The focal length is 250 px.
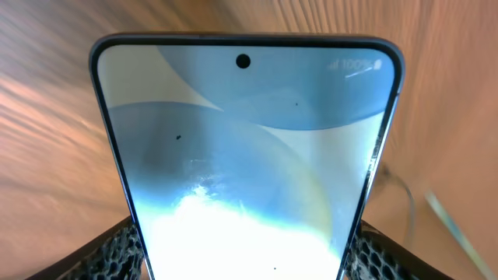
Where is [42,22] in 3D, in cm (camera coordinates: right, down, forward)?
(-8.2, -4.7, 9.9)

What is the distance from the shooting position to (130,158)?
68mm

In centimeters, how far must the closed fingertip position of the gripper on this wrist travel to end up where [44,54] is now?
11.4

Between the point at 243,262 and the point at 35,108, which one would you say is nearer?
the point at 243,262

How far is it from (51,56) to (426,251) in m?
1.014

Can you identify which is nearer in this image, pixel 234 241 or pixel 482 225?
pixel 234 241

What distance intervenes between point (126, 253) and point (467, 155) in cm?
61.5

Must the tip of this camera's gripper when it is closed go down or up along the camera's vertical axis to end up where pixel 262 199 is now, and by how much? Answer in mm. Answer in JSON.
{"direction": "up", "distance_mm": 17}

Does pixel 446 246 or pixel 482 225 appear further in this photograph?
pixel 446 246

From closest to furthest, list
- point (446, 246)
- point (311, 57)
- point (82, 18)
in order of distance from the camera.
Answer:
point (311, 57) → point (82, 18) → point (446, 246)

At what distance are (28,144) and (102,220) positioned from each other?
121mm

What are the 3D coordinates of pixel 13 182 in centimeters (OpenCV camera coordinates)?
(-15.4, 2.7, 16.2)

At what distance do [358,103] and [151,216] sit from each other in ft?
0.221

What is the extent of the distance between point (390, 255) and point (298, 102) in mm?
48

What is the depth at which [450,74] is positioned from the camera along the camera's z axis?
0.226 m

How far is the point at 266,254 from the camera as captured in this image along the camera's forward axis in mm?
84

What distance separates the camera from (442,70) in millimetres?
217

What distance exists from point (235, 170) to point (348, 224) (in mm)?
39

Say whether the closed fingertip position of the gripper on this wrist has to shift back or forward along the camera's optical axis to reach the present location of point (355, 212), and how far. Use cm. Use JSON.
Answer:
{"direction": "back", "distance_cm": 2.0}

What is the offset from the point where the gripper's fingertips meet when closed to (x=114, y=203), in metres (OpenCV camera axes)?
(-0.118, 0.022, 0.125)

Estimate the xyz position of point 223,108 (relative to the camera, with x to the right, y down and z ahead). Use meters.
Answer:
(-0.006, -0.008, 0.061)

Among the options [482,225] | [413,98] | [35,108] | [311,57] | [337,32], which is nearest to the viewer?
[311,57]

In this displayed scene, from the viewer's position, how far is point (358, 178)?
0.070m

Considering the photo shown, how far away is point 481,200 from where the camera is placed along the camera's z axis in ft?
1.792

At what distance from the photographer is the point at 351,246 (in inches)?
3.52

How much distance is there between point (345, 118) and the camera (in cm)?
6.2

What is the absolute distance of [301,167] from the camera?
0.068 m
